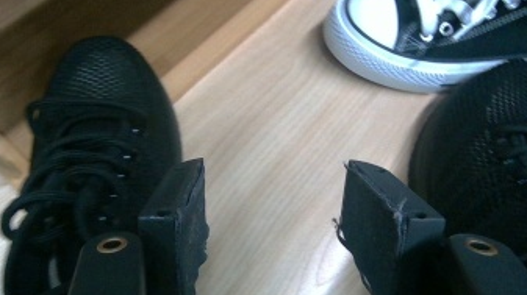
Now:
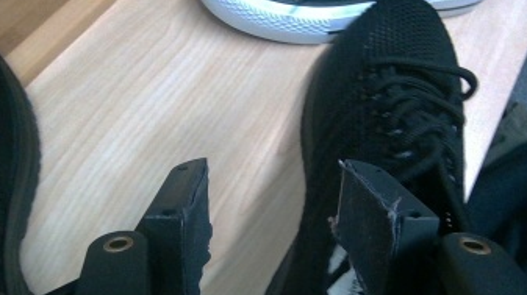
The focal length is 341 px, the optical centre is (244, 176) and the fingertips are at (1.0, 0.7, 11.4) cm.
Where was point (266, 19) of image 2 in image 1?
[387, 69]
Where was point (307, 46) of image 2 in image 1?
[417, 94]
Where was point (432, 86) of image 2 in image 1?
out of view
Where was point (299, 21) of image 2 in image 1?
[417, 73]
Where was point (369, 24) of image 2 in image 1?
[491, 86]
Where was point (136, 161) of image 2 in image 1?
[261, 183]
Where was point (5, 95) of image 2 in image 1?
[166, 117]
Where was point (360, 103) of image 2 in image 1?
[491, 165]
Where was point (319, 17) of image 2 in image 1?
[436, 72]
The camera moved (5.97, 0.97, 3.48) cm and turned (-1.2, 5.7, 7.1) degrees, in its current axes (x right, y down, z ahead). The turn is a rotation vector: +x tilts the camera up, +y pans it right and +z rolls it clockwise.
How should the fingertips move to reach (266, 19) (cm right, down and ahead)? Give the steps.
Same point in image 1: (387, 69)
Lens distortion: small
With the camera's turn undone = (387, 69) rotated by (1.2, -5.7, -7.1) degrees = (335, 50)
Parallax in x = 335 - 266 = 69 px
Pixels from centre = 335 - 244 = 91 px
Depth = (focal length * move right - pixels from centre * move ahead) / parallax = (341 * 5.97 - 91 * 3.48) / 69 = (2035.77 - 316.68) / 69 = 1719.09 / 69 = 24.9 cm
Right of the camera ~ 1.7 cm
Down from the camera ~ -11.6 cm
From the fingertips = (right, down, depth) - fingertips = (1.7, -11.6, 24.9) - (1.0, 0.7, 11.4) = (0.7, -12.3, 13.5) cm
Would closing now pinch that exact spot? no
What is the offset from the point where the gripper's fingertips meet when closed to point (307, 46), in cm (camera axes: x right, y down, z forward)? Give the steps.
Same point in image 1: (417, 94)
Lens distortion: small
With the camera's turn undone = (417, 94) rotated by (1.2, -5.7, -7.1) degrees = (366, 72)
Parallax in x = 366 - 307 = 59 px
Pixels from centre = 366 - 244 = 122 px
Depth = (focal length * move right - pixels from centre * move ahead) / parallax = (341 * 5.97 - 122 * 3.48) / 59 = (2035.77 - 424.56) / 59 = 1611.21 / 59 = 27.3 cm
Right of the camera = (x - centre x) * depth / focal length = (307 - 244) * 27.3 / 341 = 5.0 cm
Down from the camera = (y - centre y) * depth / focal length = (46 - 176) * 27.3 / 341 = -10.4 cm
From the fingertips = (right, down, depth) - fingertips = (5.0, -10.4, 27.3) - (1.0, 0.7, 11.4) = (4.0, -11.1, 15.9) cm
Would closing now pinch that exact spot? no
